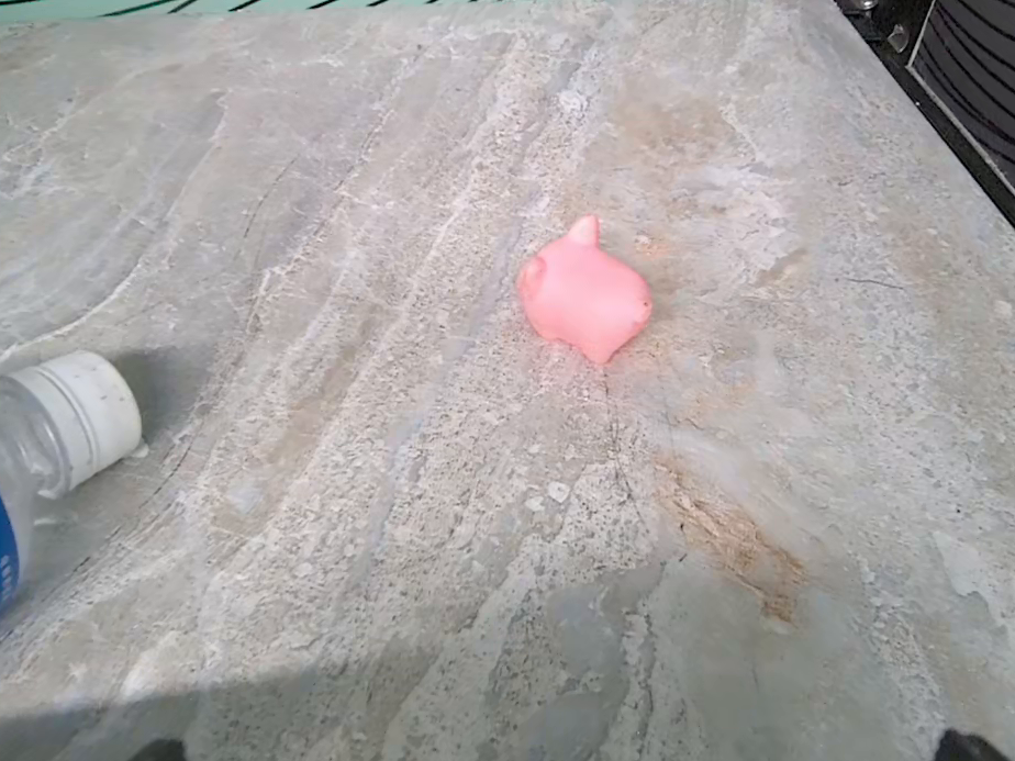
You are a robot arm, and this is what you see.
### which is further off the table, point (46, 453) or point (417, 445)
point (46, 453)

